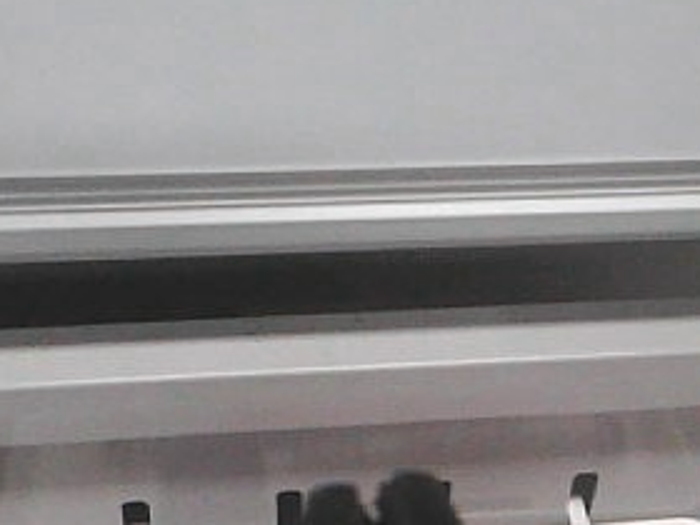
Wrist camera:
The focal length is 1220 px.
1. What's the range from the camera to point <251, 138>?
24.5 cm
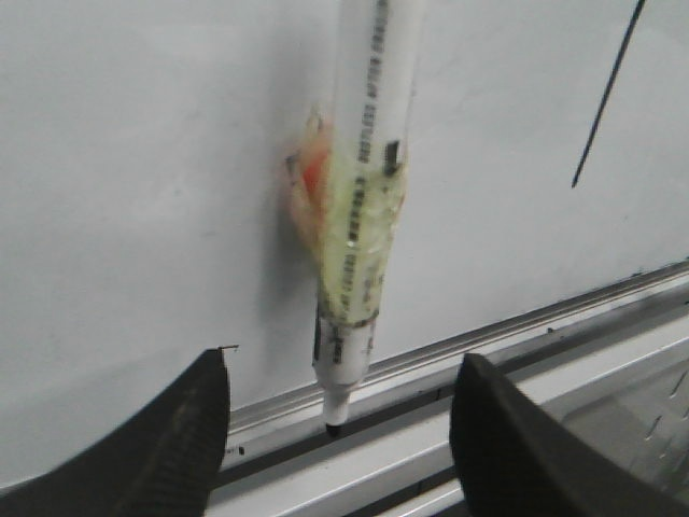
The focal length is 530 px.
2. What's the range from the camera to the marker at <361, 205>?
10.8 cm
